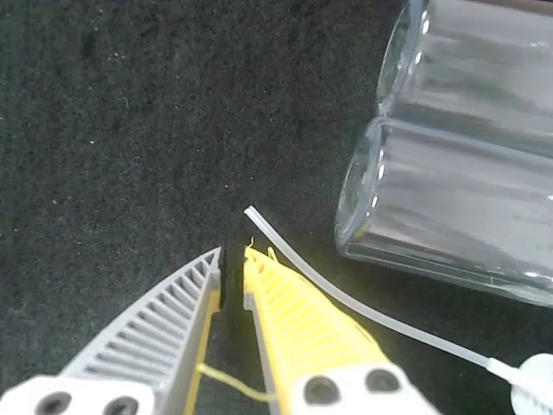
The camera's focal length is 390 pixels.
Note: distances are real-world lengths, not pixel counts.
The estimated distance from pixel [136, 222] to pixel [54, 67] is 7.2 cm.
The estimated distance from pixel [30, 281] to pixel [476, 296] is 16.6 cm.
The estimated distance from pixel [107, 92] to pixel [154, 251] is 6.7 cm.
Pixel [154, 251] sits 14.4 cm from the camera.
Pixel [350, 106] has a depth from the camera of 15.3 cm.
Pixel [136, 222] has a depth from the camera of 14.4 cm.
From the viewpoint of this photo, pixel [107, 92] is 15.7 cm away.
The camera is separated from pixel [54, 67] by 15.7 cm.
